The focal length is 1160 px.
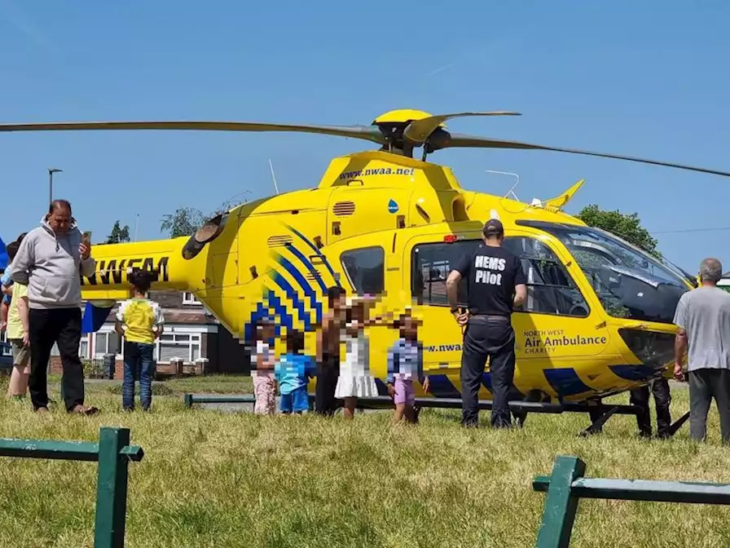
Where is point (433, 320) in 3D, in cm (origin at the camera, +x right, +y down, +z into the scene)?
(68, 45, 1142)

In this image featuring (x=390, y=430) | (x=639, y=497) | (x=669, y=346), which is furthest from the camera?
(x=669, y=346)

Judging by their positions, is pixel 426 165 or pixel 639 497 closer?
pixel 639 497

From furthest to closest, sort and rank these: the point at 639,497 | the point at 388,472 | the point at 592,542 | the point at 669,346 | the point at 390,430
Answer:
the point at 669,346 → the point at 390,430 → the point at 388,472 → the point at 592,542 → the point at 639,497

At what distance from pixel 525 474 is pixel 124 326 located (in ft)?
19.2

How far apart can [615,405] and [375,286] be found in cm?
265

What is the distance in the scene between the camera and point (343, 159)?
13022 millimetres

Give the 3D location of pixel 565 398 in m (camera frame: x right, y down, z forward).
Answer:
(1.95, 1.21, 11.26)

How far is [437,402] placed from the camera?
11.6m

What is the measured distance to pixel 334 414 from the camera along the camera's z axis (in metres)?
11.4

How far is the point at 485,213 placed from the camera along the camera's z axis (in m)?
12.1

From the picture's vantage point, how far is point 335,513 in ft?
20.1

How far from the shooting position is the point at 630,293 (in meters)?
10.8

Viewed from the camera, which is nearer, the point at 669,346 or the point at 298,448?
the point at 298,448

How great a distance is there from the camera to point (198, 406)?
12.5 m

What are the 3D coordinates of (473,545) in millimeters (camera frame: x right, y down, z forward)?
(524, 1309, 5584)

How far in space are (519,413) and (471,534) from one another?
588 cm

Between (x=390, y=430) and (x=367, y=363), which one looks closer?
(x=390, y=430)

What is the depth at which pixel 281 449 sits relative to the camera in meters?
7.75

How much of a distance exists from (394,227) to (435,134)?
1.61 metres

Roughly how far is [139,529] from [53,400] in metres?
5.32

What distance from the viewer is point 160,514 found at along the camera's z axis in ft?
20.0

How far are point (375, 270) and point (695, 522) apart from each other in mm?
6208
